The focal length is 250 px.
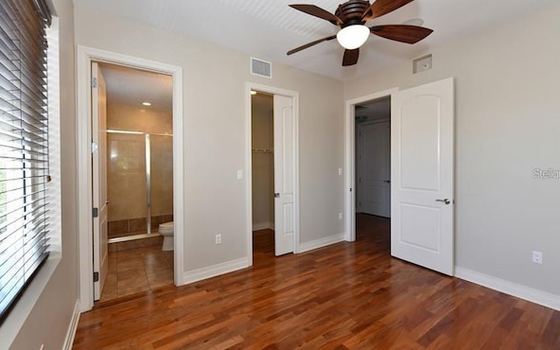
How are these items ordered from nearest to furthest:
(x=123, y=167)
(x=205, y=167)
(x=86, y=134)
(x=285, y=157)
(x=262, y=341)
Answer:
(x=262, y=341) < (x=86, y=134) < (x=205, y=167) < (x=285, y=157) < (x=123, y=167)

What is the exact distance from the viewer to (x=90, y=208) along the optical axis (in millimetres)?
2281

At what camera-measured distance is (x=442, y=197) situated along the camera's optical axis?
294 cm

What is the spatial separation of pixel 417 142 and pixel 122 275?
390 cm

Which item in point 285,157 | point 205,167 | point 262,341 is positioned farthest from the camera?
point 285,157

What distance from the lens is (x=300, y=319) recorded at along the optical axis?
6.92ft

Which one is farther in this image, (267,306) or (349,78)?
(349,78)

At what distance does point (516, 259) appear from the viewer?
2.49 m

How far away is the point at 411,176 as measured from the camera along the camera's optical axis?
10.7ft

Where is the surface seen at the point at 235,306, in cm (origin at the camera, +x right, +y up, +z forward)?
(-40, -119, 230)

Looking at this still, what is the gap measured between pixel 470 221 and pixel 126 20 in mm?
4105

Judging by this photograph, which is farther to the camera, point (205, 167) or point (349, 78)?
point (349, 78)

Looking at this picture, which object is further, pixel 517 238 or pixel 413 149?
pixel 413 149

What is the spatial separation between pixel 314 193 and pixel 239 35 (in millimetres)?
2344

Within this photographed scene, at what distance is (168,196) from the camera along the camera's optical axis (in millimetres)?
4887

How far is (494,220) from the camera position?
2635 mm

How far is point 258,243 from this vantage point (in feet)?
13.7

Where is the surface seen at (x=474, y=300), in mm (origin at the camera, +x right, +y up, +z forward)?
(1842, -1187, 2399)

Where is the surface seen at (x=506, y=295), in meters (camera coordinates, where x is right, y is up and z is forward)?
(2.23, -1.18, 2.48)

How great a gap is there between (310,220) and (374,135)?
12.8 feet

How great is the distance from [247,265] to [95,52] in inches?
106

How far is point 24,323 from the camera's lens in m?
1.05

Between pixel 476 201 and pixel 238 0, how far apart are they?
312cm
